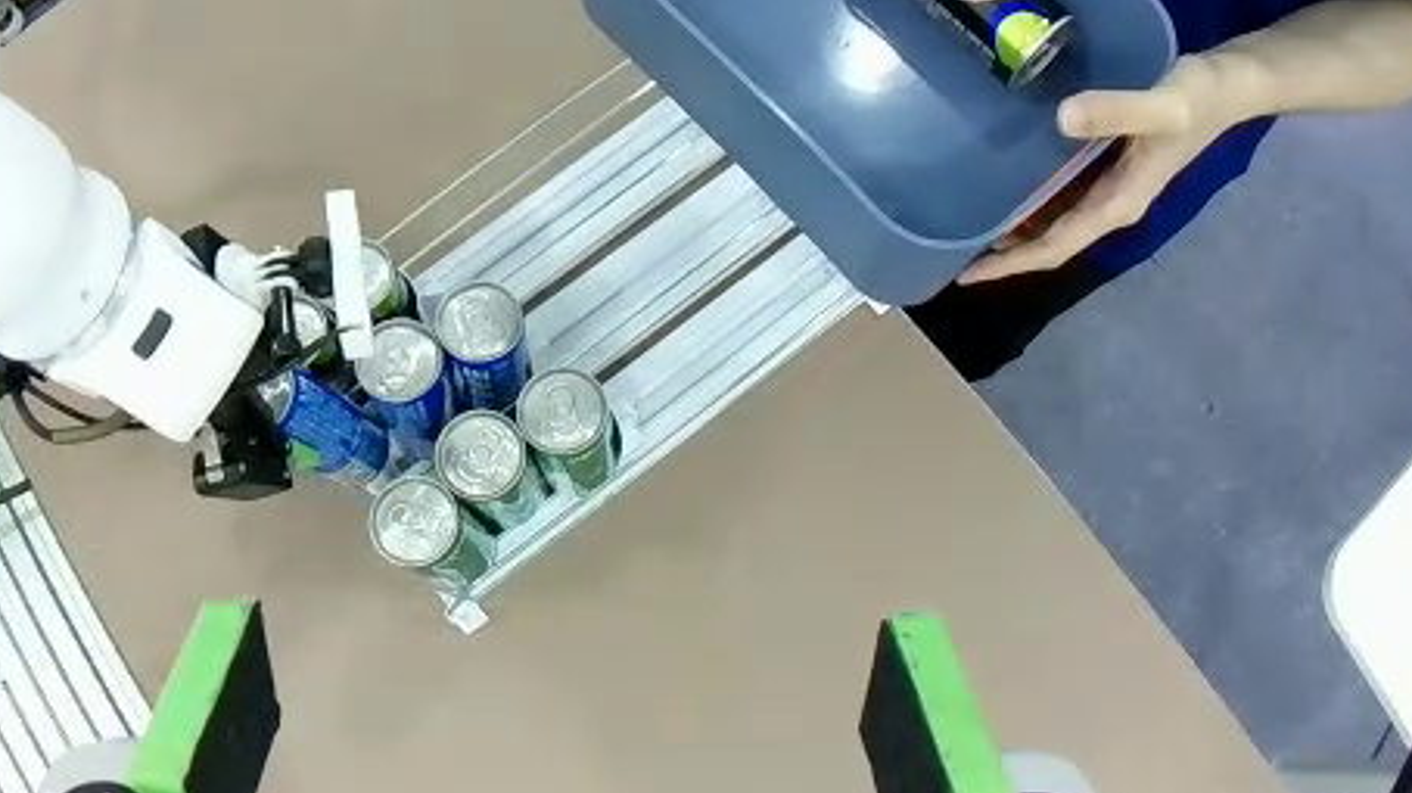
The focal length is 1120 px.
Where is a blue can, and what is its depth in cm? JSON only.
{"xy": [405, 387], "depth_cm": 64.2}
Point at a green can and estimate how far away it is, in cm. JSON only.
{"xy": [570, 427], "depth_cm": 62.8}
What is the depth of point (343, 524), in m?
0.769
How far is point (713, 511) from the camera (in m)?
0.741
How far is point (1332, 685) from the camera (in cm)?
143.1
